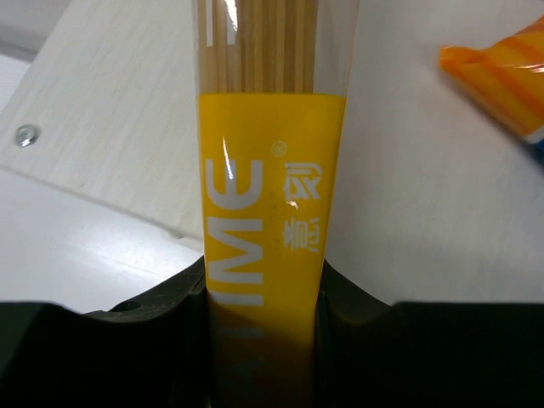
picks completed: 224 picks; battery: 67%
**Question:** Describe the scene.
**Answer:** A black gripper is at the bottom of the view, with a yellow and clear packet of thin tan sticks between its fingers. Behind it is a pale flat surface with a screw near its left edge. A shiny orange wrapper with some blue is partly in view on the right.

**Question:** Give me the range from the camera to pixel (451, 122).
**Answer:** It's roughly 176 mm from the lens.

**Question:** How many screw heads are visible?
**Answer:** There is one screw head visible.

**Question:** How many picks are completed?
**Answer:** 224 picks

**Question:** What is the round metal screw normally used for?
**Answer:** Fastening things together.

